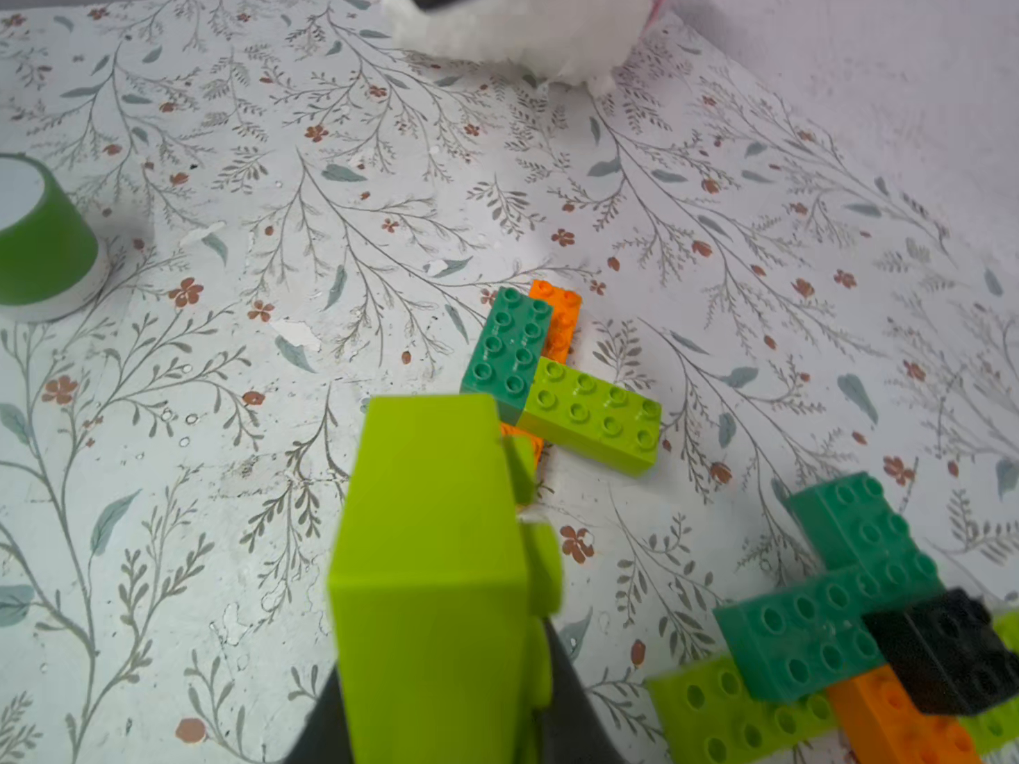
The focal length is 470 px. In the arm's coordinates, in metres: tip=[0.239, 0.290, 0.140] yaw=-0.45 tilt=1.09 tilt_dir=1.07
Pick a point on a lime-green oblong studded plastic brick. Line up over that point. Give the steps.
Lime-green oblong studded plastic brick: pixel (427, 582)
Going straight down, the gripper lands at: (456, 621)
Error right in the image ≈ -0.009 m
Error up in the image ≈ -0.003 m
Image right, in the arm's axes = (cos(yaw), sin(yaw)) = (cos(-0.45), sin(-0.45)) = (0.900, -0.435)
Image up, in the arm's axes = (-sin(yaw), cos(yaw)) = (0.435, 0.900)
Move = error right × image right + error up × image up = -0.009 × (0.900, -0.435) + (-0.003) × (0.435, 0.900) = (-0.009, 0.001) m
Target = tip + move = (0.239, 0.290) + (-0.009, 0.001) = (0.230, 0.291) m
Distance to move = √((-0.009)² + 0.001²) = 0.009 m
Lined up before the move (within 0.02 m)? 0.009 < 0.02, so yes
